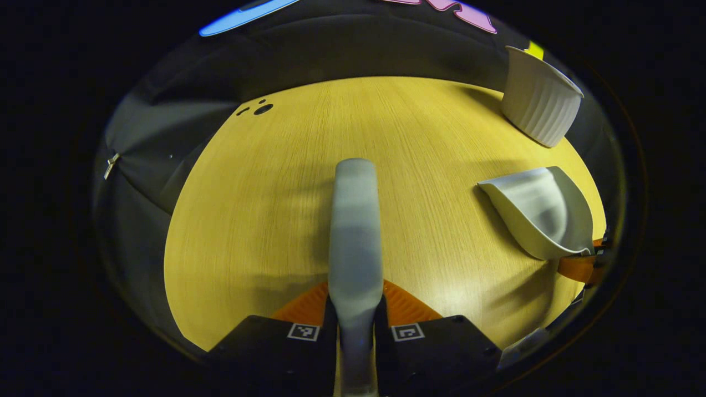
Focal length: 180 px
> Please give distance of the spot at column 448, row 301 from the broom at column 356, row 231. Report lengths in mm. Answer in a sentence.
The segment joining the spot at column 448, row 301 and the broom at column 356, row 231 has a length of 133 millimetres.
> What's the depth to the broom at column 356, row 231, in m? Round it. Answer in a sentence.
The camera is separated from the broom at column 356, row 231 by 0.12 metres.
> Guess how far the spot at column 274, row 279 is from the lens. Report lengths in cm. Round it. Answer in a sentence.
From the viewpoint of this photo, the spot at column 274, row 279 is 16 centimetres away.
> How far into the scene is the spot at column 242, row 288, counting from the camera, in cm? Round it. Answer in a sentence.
The distance between the lens and the spot at column 242, row 288 is 16 centimetres.
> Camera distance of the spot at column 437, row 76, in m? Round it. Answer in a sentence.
The depth of the spot at column 437, row 76 is 0.36 metres.
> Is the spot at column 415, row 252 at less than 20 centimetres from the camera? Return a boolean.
True
